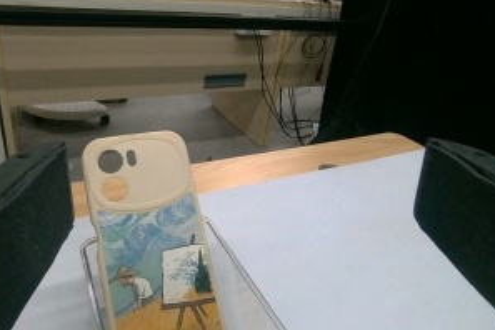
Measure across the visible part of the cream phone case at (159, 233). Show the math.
True size: about 7.6 cm
Edges: (99, 243), (203, 227)
Size in the image = sqrt((203 - 99)^2 + (243 - 227)^2) = 105 px
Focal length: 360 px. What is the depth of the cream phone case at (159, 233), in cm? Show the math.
Distance = focal length * true size / size in the image = 360 * 7.6 / 105 = 26.1 cm
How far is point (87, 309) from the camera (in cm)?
29.3
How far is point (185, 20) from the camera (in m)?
1.10
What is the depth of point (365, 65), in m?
1.47
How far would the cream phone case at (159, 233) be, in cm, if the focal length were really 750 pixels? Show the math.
Distance = focal length * true size / size in the image = 750 * 7.6 / 105 = 54.3 cm
